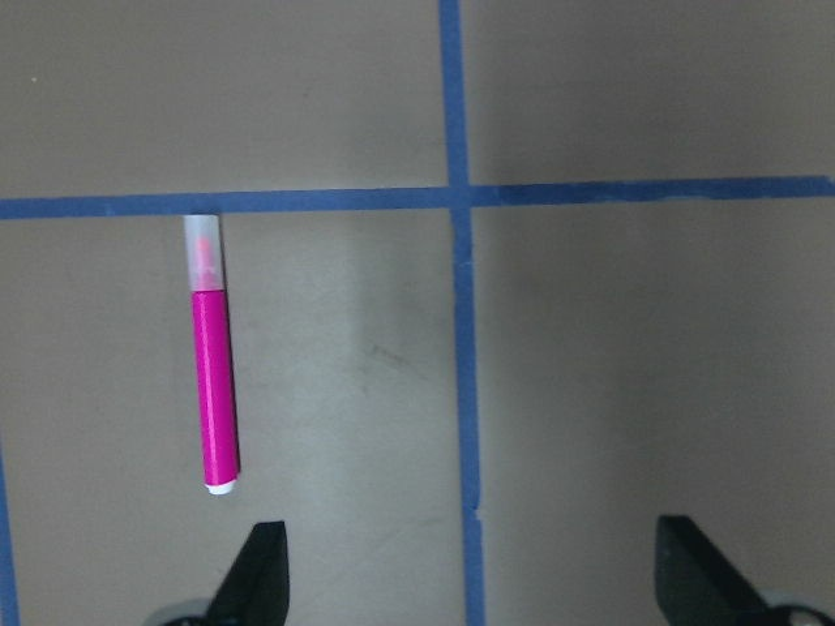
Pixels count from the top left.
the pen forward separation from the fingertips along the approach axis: 125 millimeters
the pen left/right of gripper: left
